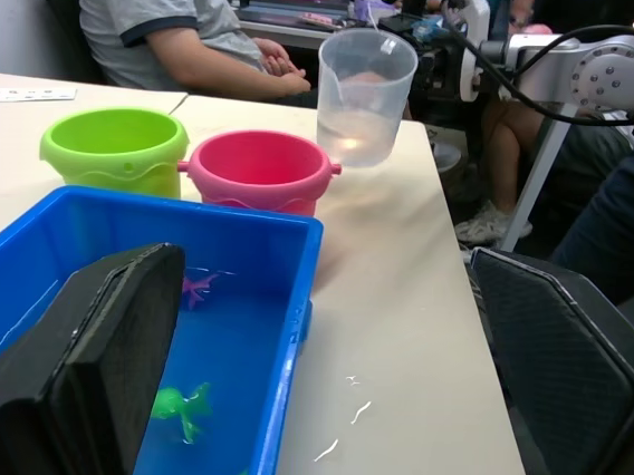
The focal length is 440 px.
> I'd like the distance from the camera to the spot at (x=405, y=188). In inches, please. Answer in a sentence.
The range from the camera to the spot at (x=405, y=188) is 21.6 inches.
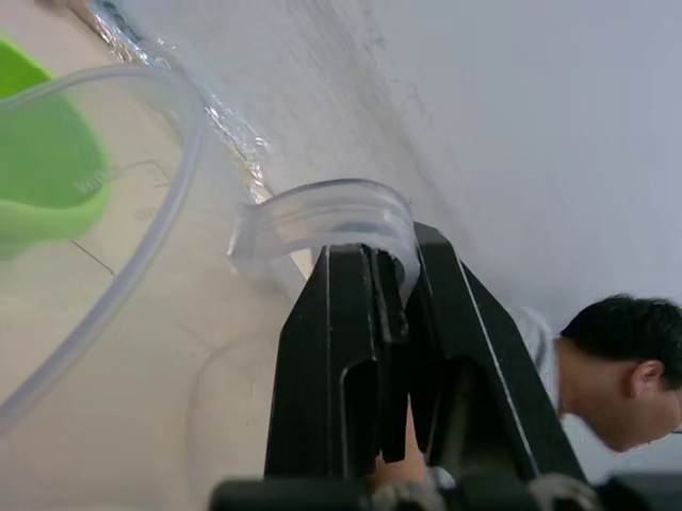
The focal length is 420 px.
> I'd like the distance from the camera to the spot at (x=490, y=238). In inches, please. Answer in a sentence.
The range from the camera to the spot at (x=490, y=238) is 33.3 inches.
